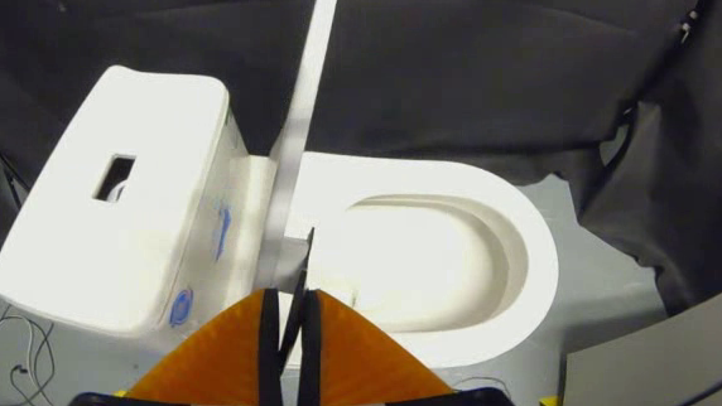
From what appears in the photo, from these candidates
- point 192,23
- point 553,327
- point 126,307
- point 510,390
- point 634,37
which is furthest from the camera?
point 553,327

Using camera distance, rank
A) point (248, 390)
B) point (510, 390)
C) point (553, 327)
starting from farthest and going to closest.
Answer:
1. point (553, 327)
2. point (510, 390)
3. point (248, 390)

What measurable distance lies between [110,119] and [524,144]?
1042 mm

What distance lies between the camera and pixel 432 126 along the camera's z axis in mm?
984

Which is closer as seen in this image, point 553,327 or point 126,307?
point 126,307

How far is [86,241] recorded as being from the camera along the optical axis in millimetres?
356

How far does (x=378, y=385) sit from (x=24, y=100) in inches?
39.69

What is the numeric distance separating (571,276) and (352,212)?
2.560 feet

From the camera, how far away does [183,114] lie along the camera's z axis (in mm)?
485

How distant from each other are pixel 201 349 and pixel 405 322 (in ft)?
2.283

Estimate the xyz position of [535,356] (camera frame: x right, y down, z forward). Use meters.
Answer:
(0.468, 0.473, 0.954)

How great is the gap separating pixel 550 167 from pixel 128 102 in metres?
1.221

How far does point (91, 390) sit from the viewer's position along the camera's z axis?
771 millimetres

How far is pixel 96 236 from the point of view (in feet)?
1.191

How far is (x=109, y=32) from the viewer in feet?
1.955

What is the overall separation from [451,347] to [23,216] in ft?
1.907

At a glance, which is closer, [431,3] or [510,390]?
[431,3]

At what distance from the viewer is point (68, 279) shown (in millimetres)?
327

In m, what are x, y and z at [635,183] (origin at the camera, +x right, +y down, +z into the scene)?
(0.855, -0.023, 1.079)

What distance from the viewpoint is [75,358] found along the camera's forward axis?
0.805m

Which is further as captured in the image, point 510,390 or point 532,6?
point 510,390

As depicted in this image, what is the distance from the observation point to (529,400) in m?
0.882

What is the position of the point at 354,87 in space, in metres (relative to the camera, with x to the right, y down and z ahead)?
(-0.010, -0.273, 0.830)
